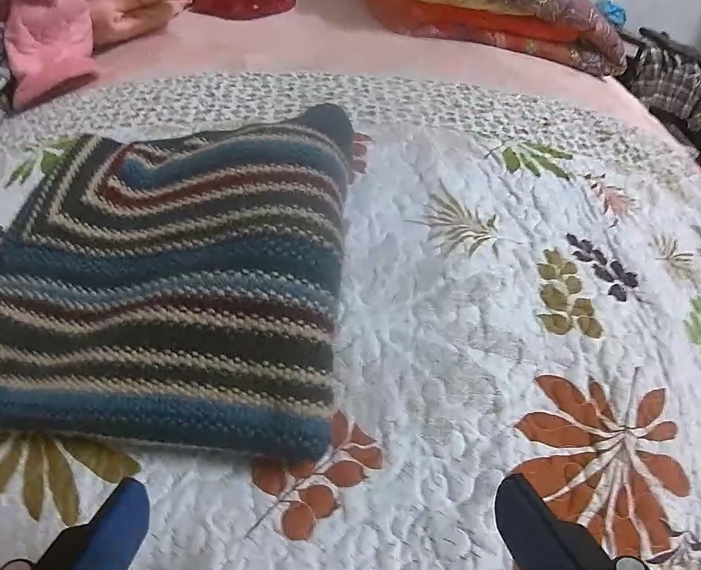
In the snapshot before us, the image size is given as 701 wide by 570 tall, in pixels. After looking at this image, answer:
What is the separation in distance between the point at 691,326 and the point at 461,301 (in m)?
0.25

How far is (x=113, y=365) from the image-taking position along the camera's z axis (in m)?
0.21

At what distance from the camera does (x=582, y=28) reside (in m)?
0.69

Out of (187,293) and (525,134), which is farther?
(525,134)

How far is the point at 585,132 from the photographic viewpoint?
0.54 m

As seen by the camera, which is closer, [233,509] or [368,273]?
[233,509]

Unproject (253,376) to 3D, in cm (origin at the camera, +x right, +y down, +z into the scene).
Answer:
(-5.1, 4.7, 21.9)

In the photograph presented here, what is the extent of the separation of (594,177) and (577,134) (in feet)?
0.36

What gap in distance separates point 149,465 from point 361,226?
25.1 centimetres

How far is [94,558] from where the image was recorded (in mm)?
68

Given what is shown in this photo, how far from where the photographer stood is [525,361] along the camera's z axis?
292 mm

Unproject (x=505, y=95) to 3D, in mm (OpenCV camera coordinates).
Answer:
(231, -289, 577)

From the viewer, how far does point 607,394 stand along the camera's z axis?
27.5 cm

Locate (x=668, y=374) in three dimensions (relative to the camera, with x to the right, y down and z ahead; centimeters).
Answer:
(27.0, 6.1, 28.8)

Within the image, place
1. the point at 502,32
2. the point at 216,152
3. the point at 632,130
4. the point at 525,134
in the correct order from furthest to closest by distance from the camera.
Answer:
the point at 502,32 → the point at 632,130 → the point at 525,134 → the point at 216,152

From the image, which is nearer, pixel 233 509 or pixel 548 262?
pixel 233 509

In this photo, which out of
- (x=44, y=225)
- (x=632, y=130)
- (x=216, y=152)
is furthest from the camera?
(x=632, y=130)

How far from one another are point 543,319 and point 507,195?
0.15 meters

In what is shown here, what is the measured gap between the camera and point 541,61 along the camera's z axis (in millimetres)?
743

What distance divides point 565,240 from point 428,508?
28.5 cm

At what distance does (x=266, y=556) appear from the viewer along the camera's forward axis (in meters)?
0.20

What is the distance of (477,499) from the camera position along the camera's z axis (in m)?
0.22

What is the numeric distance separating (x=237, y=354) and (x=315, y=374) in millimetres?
42
